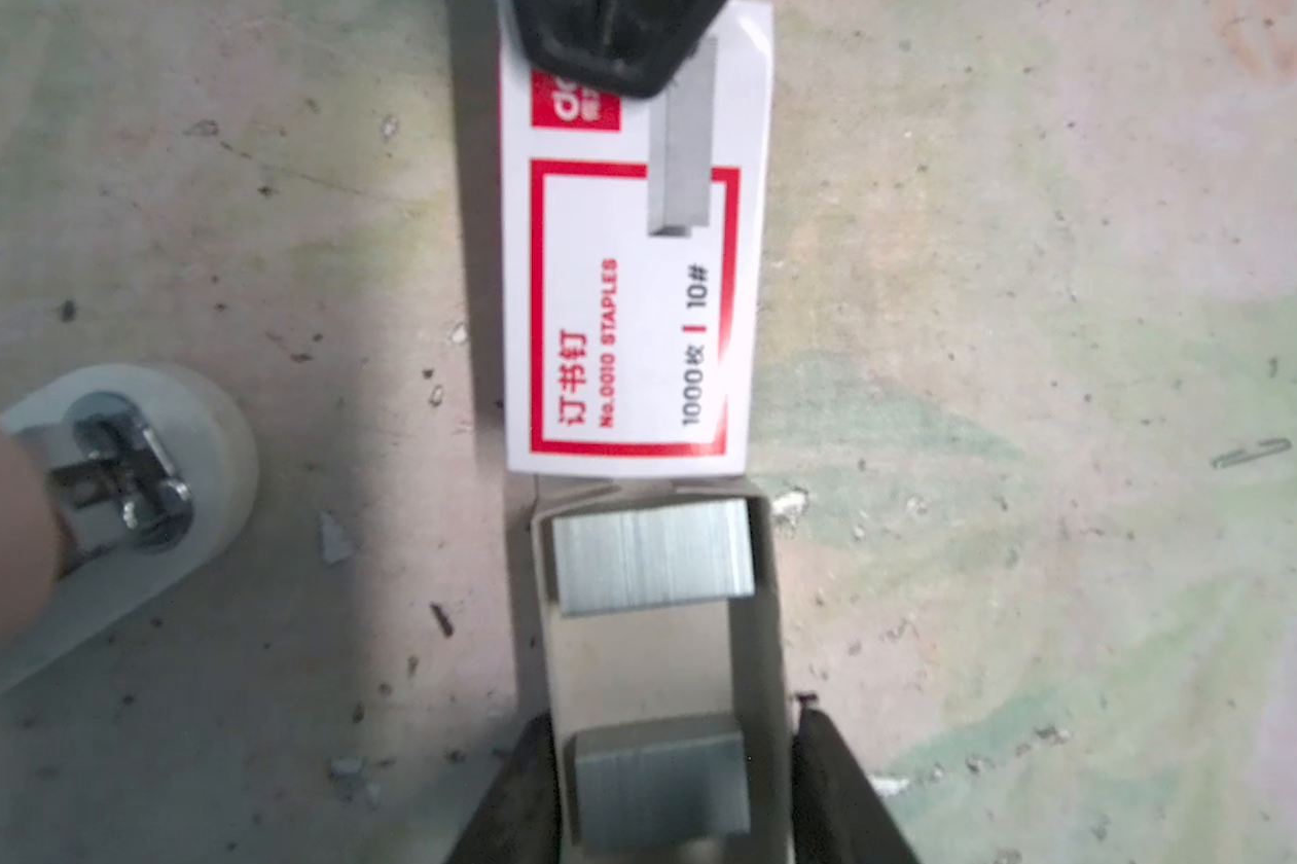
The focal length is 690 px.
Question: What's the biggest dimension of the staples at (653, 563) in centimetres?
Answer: I'd put the staples at (653, 563) at 2.3 centimetres.

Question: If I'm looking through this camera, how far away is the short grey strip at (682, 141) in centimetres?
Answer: Around 8.0 centimetres.

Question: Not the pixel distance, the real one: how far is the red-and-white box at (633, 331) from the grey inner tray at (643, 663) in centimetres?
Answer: Approximately 3.9 centimetres.

